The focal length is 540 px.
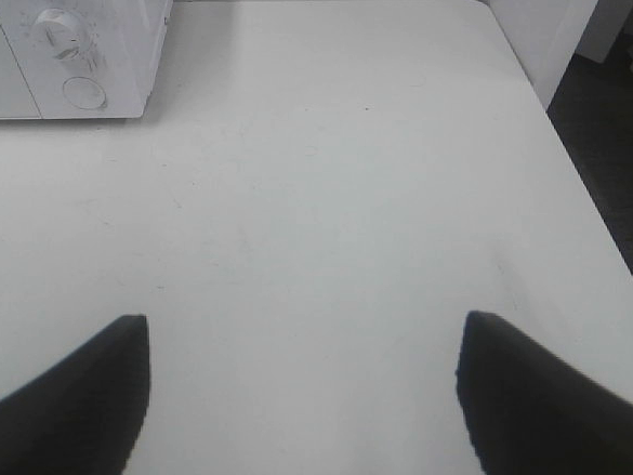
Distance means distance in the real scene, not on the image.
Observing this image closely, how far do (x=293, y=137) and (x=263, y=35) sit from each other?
0.598 feet

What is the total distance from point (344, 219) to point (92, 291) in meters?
0.206

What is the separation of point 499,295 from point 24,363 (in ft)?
1.121

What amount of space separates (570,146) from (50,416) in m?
1.635

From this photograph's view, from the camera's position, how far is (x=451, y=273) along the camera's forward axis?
0.426 m

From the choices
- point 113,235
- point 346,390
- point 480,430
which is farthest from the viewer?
point 113,235

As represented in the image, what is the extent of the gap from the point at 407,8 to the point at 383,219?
35.1cm

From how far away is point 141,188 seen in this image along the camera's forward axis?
0.470m

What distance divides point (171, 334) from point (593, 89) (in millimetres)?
1684

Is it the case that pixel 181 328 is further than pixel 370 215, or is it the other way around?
pixel 370 215

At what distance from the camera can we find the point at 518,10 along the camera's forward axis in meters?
0.609

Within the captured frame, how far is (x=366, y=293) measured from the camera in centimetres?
41.1

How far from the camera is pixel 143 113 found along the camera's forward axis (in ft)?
1.642

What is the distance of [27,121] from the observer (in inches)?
20.43

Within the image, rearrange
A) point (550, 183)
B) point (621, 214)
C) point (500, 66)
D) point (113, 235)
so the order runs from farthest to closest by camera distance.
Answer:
point (621, 214) → point (500, 66) → point (550, 183) → point (113, 235)

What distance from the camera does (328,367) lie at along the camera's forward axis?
14.73 inches

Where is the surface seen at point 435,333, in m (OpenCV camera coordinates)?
(0.085, 0.069, 0.393)

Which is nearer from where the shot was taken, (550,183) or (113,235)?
(113,235)

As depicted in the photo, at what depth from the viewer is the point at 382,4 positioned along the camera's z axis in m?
0.674

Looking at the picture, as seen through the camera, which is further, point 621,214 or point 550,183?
point 621,214

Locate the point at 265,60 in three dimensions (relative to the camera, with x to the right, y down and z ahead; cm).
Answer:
(-5.7, -19.8, 59.5)

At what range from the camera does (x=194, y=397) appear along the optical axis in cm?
36.0

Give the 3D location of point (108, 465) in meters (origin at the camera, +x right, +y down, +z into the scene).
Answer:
(-0.037, 0.040, 0.098)
